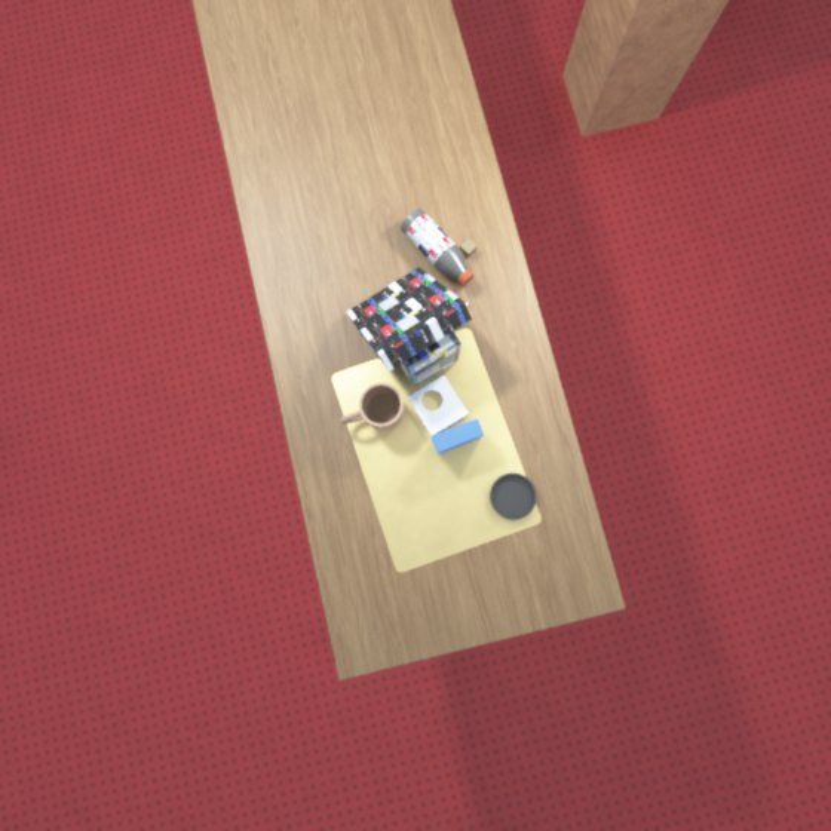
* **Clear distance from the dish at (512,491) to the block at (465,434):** 7 centimetres
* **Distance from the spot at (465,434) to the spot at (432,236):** 36 centimetres
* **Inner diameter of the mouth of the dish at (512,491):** 7 centimetres
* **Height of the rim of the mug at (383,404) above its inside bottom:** 7 centimetres
